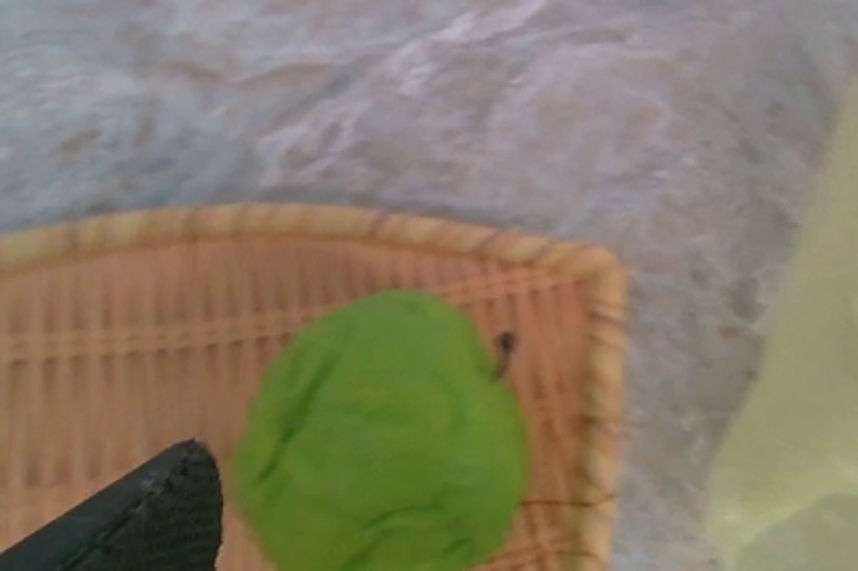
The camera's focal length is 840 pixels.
**Starting from the middle of the photo, should the arm slide left or right to touch the woven orange plate near (x=43, y=364)?
a: right b: left**
b

**Relative to the woven orange plate near (x=43, y=364), is the camera's pointing error a rightward one?
a: no b: yes**
b

